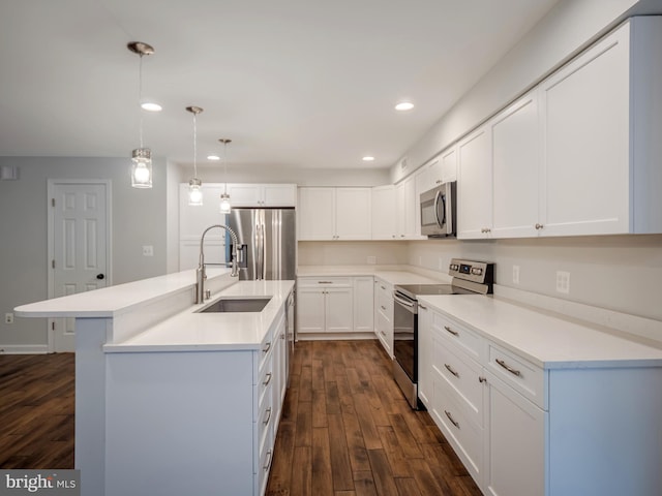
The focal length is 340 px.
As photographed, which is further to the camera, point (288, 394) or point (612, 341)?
point (288, 394)

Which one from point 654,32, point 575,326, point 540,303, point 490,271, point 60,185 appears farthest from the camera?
point 60,185

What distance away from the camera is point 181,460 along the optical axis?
143 centimetres

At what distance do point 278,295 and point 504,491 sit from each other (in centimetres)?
187

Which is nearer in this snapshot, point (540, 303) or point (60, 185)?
point (540, 303)

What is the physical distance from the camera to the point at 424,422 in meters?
2.55

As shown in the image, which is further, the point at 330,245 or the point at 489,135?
the point at 330,245

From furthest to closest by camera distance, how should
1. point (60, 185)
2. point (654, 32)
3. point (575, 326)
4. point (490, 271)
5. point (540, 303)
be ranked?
point (60, 185) → point (490, 271) → point (540, 303) → point (575, 326) → point (654, 32)

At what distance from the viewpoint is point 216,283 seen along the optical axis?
2861 millimetres

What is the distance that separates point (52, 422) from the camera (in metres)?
2.59

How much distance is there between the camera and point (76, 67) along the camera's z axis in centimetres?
218

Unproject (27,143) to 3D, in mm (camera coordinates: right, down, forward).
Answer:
(-3373, -1166, 3789)

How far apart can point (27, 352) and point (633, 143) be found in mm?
6034

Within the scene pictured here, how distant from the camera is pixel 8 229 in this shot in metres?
4.31

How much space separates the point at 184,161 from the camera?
4676mm

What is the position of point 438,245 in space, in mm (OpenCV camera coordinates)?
(1235, -30, 3934)

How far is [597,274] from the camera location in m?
1.70

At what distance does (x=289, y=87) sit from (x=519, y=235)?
1.84m

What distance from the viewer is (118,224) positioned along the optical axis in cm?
443

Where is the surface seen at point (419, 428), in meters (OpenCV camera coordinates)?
(0.64, 1.30, 2.46)

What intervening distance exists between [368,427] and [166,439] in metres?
1.51

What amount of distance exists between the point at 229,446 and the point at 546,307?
6.20 ft

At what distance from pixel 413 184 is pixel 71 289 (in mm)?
4505
